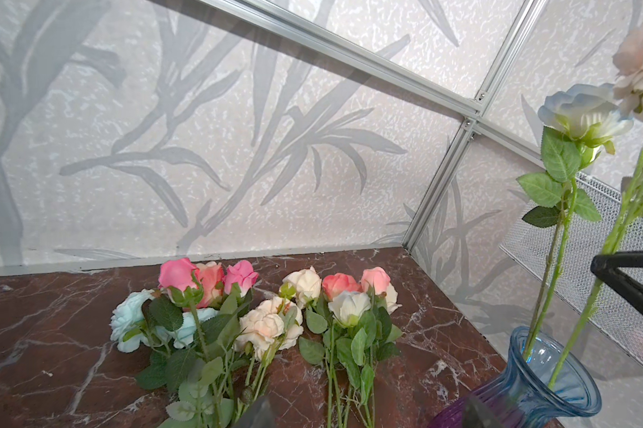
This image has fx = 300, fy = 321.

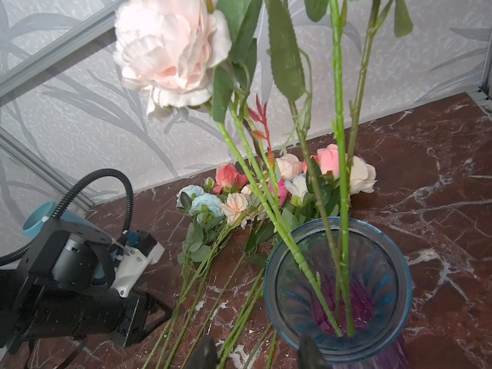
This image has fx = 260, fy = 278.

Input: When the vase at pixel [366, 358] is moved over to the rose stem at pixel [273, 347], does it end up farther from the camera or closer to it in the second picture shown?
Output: farther
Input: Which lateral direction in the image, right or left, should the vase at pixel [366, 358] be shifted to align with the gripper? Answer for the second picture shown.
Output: left
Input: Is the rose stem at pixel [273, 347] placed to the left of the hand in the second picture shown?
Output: no
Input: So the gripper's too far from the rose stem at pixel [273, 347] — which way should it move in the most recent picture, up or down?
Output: down
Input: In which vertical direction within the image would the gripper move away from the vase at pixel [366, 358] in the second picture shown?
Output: up
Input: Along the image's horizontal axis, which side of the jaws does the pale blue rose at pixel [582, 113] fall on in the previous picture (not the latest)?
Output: right
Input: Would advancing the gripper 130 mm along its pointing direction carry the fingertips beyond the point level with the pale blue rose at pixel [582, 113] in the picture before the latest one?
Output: no
